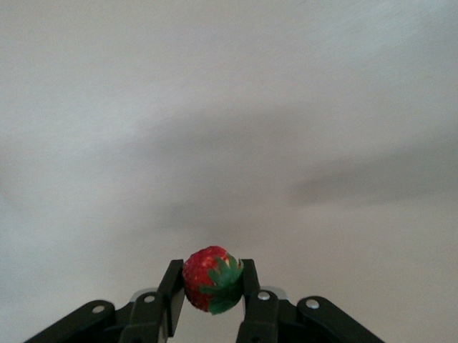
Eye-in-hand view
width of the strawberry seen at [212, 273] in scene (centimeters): 2.9
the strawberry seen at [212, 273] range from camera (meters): 0.135
